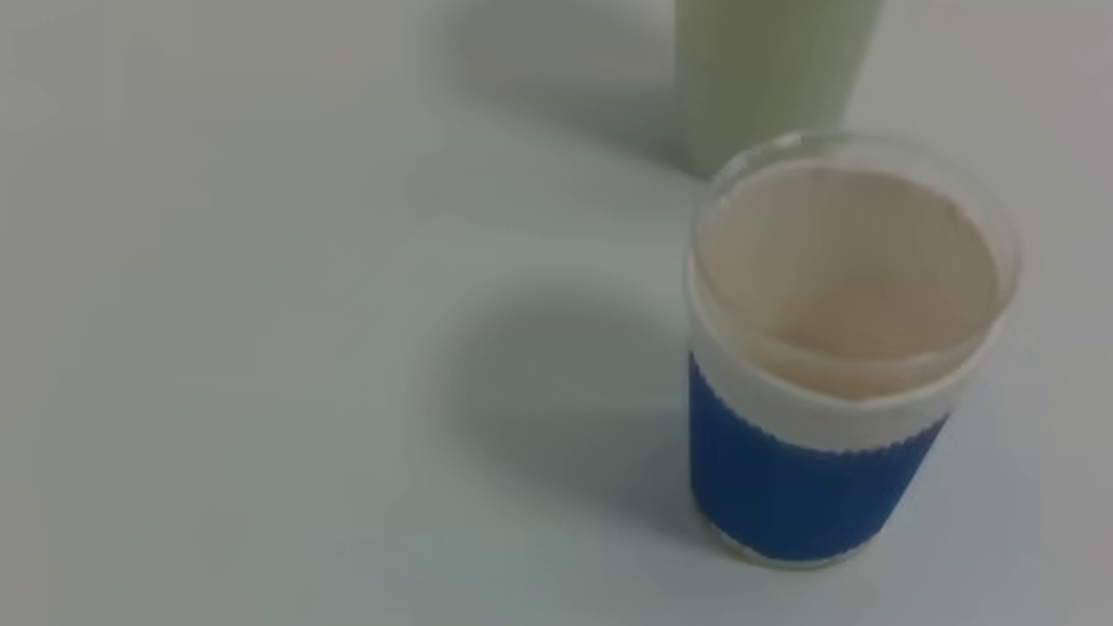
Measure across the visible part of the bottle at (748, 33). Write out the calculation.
Physical size ≈ 5.7 cm
Opposite edges: (677, 33), (869, 33)
Size in pixels = 869 − 677 = 192 px
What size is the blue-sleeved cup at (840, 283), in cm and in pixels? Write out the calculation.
Physical size ≈ 11.0 cm
Opposite edges: (709, 521), (917, 146)
Size in pixels = √((917 − 709)² + (521 − 146)²) = 429 px
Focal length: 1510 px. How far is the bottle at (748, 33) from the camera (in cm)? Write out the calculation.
Depth = focal length × physical size / size in pixels = 1510 × 5.7 / 192 = 44.8 cm
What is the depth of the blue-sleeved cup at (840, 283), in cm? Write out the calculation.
Depth = focal length × physical size / size in pixels = 1510 × 11.0 / 429 = 38.7 cm
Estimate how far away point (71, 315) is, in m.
0.467
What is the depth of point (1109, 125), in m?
0.512
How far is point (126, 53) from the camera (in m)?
0.537
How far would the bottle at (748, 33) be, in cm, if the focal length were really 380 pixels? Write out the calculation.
Depth = focal length × physical size / size in pixels = 380 × 5.7 / 192 = 11.3 cm
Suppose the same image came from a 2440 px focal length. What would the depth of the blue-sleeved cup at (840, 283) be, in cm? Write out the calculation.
Depth = focal length × physical size / size in pixels = 2440 × 11.0 / 429 = 62.6 cm
